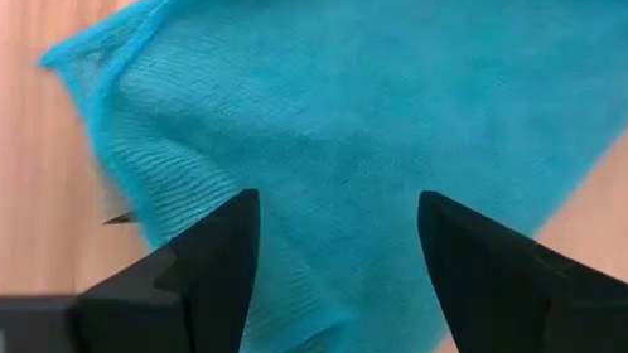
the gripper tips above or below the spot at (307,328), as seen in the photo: Above.
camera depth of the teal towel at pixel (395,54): 14.0 cm.
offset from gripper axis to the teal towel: Right: 1.8 cm, up: 3.5 cm.
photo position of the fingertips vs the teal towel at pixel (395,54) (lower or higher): Lower.
